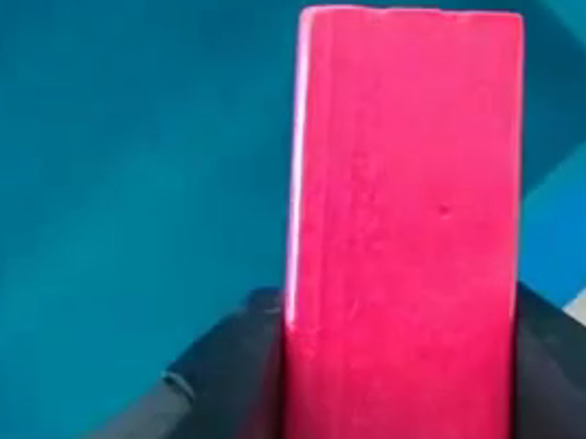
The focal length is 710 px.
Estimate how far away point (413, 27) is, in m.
0.091
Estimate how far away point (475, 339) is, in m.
0.088
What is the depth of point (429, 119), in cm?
9.0
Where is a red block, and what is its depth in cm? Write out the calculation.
Location: (407, 156)
Opposite edges: (290, 241), (513, 250)
Size in pixels = √((513 − 290)² + (250 − 241)²) = 223 px
Real size ≈ 2.8 cm
Depth = focal length × real size ÷ size in pixels = 710 × 2.8 ÷ 223 = 8.9 cm
